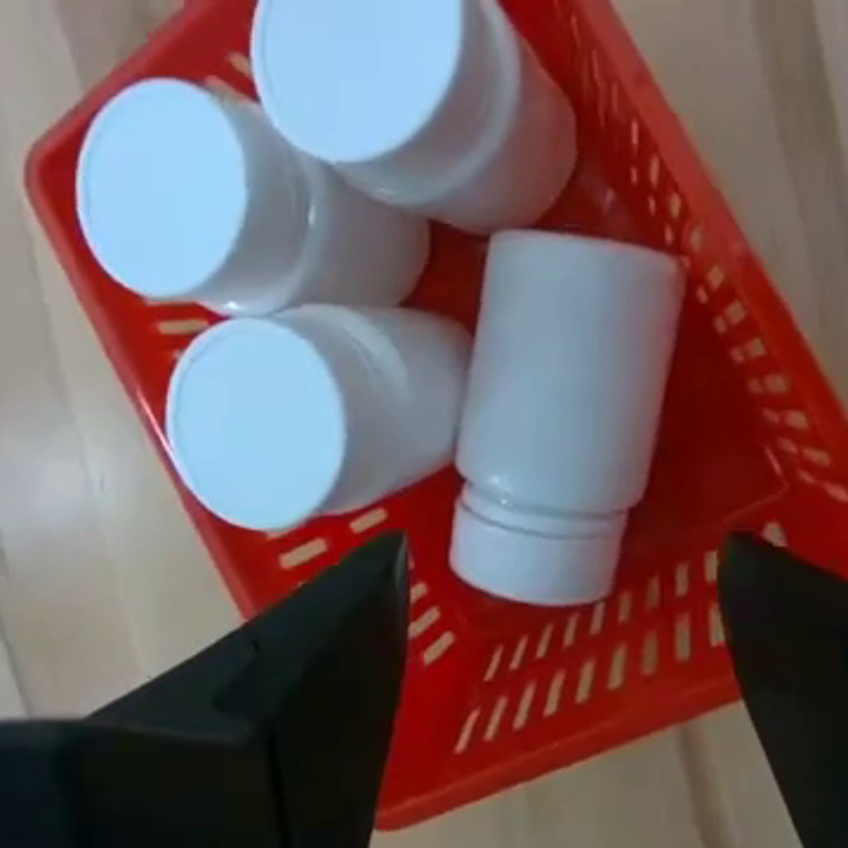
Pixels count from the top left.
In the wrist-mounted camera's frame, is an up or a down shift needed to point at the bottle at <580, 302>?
up

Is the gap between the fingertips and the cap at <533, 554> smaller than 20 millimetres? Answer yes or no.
no

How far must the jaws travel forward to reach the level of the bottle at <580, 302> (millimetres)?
40 millimetres

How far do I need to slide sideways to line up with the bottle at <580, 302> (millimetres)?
right: 5 millimetres

